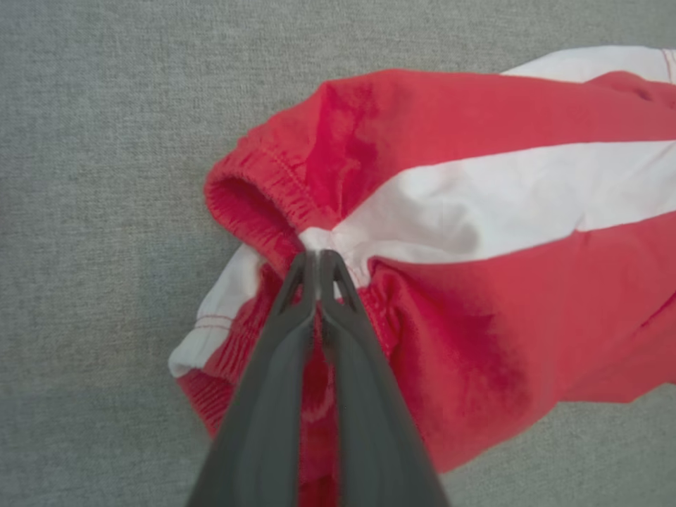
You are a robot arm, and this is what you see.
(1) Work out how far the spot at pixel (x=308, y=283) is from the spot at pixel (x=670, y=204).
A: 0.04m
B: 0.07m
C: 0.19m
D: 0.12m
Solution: C
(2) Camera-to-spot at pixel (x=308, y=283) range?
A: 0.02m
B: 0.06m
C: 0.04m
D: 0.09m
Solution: D
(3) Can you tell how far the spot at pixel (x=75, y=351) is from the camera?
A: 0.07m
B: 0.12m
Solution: B
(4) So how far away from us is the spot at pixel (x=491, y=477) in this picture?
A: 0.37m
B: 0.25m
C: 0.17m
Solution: C
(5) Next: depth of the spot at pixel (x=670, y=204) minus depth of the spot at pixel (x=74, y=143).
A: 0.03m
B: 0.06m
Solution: B
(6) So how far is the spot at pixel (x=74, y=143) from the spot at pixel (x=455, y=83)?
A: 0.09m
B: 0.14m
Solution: B
